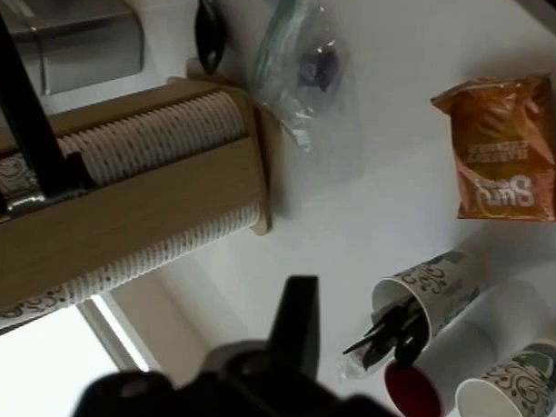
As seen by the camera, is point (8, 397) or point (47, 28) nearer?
point (47, 28)

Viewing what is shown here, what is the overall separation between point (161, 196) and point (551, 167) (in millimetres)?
516

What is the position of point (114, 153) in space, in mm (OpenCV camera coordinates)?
(-200, -67, 872)

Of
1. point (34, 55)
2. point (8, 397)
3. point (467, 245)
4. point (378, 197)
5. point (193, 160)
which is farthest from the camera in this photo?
point (8, 397)

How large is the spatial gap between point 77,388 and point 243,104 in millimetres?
870

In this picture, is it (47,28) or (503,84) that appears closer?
(503,84)

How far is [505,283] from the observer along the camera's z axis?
2.309 ft

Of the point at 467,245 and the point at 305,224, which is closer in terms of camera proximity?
the point at 467,245

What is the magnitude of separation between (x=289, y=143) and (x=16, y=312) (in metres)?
0.402

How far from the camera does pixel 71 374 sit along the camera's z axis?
1537 mm

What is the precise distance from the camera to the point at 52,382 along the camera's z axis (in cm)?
152.0

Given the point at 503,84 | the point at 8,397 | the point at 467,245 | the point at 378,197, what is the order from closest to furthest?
the point at 503,84, the point at 467,245, the point at 378,197, the point at 8,397

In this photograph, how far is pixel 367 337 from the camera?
0.701 metres

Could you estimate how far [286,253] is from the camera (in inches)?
41.61

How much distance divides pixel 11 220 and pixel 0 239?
0.080ft

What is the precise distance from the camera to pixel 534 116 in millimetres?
573

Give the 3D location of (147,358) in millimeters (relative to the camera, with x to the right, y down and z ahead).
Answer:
(-279, 328, 1495)

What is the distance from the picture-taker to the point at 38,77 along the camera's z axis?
1121mm

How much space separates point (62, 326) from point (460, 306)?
1.127m

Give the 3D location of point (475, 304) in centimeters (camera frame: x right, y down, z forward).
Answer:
(23.0, 11.2, 75.2)

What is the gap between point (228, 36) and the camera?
0.972 m

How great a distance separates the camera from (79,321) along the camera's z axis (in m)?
1.602

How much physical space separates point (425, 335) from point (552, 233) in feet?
0.555
